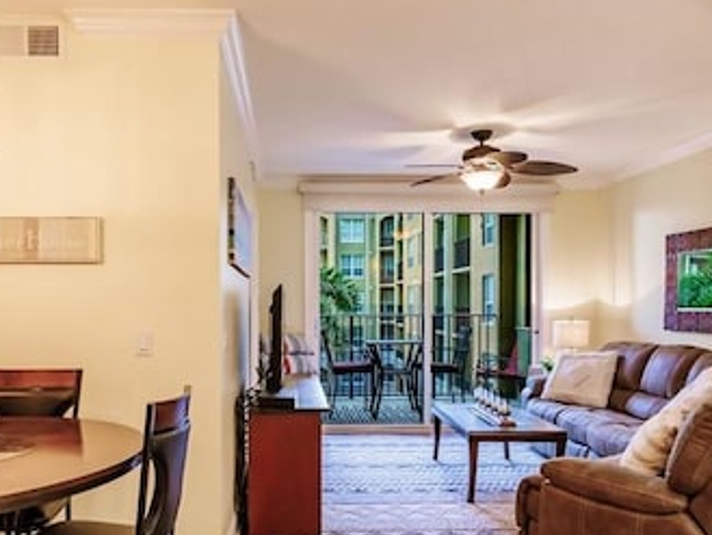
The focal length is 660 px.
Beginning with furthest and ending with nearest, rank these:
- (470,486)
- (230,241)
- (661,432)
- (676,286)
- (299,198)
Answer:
(299,198) > (676,286) > (470,486) > (230,241) > (661,432)

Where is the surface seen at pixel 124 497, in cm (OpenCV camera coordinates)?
(-108, 106, 294)

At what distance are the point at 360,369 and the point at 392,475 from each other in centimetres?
215

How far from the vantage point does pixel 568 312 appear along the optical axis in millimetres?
6904

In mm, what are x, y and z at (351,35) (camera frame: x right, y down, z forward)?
(-30, -1102, 3280)

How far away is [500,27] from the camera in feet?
10.6

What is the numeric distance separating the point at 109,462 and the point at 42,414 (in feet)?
3.42

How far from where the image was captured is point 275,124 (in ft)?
15.8

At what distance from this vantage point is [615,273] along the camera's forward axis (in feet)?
22.3

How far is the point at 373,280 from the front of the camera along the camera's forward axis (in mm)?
7434

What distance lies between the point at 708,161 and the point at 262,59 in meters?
3.64

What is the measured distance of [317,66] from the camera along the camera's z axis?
3.66m

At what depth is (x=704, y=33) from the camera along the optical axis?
3365 millimetres

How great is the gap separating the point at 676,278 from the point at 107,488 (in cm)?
473

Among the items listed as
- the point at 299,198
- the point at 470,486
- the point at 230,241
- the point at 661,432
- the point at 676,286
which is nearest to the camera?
the point at 661,432

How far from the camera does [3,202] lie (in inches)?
116

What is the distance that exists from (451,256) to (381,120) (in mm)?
3004

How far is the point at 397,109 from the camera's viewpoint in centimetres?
446

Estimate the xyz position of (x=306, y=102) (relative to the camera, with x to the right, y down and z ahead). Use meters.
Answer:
(-0.33, -1.03, 4.29)

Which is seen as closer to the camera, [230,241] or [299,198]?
[230,241]

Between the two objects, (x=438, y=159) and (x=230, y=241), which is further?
(x=438, y=159)

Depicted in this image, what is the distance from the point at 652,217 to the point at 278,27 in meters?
4.24
